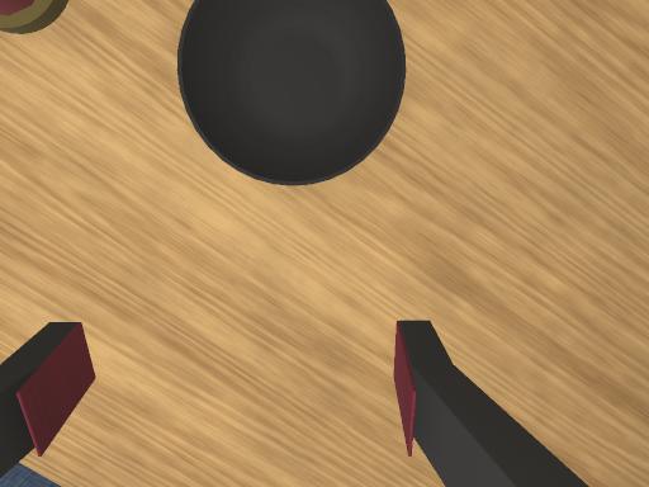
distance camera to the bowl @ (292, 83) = 363 mm
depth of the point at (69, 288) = 397 mm
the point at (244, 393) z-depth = 416 mm
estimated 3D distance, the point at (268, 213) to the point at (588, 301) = 283 mm
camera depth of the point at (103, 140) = 374 mm
